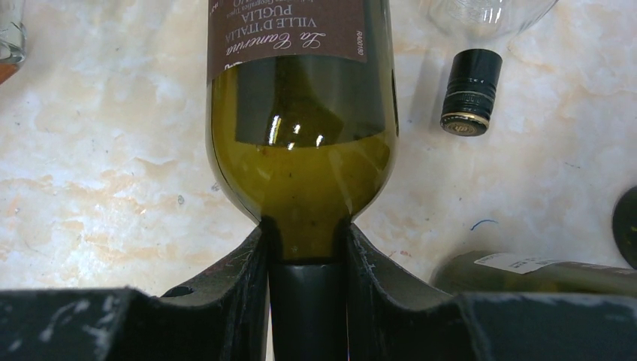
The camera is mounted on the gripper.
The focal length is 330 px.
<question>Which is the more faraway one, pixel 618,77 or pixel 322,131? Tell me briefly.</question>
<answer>It would be pixel 618,77.</answer>
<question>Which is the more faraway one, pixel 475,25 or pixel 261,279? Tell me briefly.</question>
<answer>It would be pixel 475,25.</answer>
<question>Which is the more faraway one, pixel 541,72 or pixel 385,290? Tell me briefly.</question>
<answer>It would be pixel 541,72.</answer>
